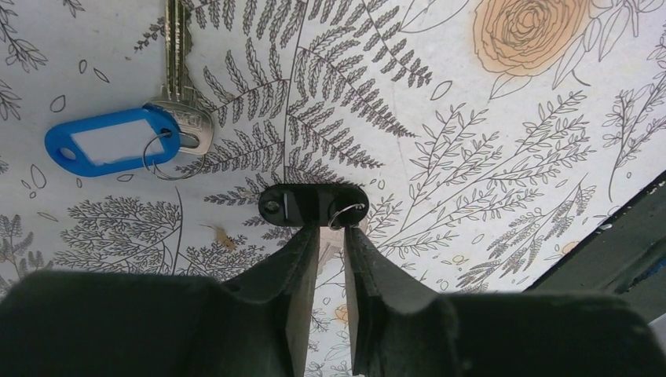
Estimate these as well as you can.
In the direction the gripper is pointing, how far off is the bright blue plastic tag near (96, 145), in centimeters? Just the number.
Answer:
1.0
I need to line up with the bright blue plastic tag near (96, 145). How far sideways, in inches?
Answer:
3.4 to the left
